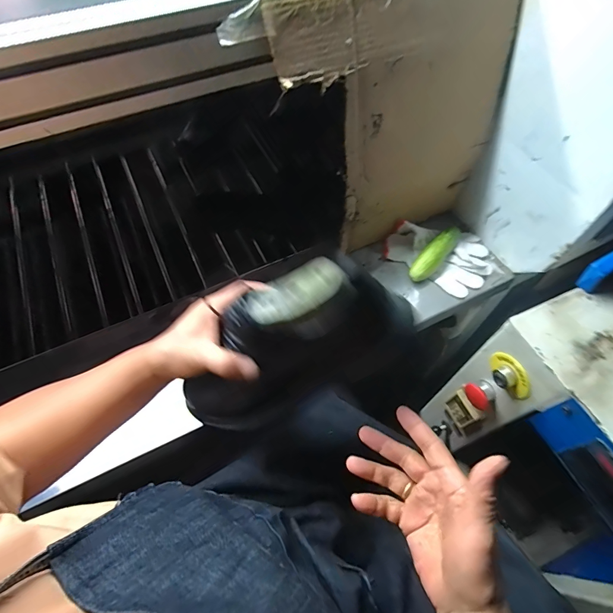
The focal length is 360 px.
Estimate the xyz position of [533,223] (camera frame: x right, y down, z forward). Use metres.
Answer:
(0.365, -0.133, 0.583)

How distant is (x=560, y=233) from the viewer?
547mm

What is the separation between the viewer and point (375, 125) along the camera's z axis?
0.482m

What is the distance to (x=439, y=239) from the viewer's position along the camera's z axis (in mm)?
647

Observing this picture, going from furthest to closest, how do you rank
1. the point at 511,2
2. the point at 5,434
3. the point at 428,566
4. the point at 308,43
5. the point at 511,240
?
the point at 511,240, the point at 511,2, the point at 308,43, the point at 5,434, the point at 428,566

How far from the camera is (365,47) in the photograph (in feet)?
1.369

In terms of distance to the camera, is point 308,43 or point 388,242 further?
point 388,242

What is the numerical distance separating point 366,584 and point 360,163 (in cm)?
51.2

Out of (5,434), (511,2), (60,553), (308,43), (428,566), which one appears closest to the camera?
(60,553)

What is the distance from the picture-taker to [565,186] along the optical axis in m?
0.516

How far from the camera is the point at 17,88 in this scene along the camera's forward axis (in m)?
0.327

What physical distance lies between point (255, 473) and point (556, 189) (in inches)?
22.75

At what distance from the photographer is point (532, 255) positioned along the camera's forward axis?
611 millimetres

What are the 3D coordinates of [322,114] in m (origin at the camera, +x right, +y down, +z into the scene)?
(0.032, -0.373, 0.706)

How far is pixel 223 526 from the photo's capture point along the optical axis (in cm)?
29.4

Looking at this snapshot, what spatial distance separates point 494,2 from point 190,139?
64.8cm

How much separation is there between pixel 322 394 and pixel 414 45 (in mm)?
460

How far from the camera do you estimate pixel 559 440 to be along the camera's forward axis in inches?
16.13

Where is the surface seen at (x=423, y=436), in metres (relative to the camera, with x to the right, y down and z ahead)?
(0.111, 0.123, 0.343)

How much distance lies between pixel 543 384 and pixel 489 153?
392 millimetres

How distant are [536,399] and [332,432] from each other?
0.254 meters

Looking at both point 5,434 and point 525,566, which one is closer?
point 5,434
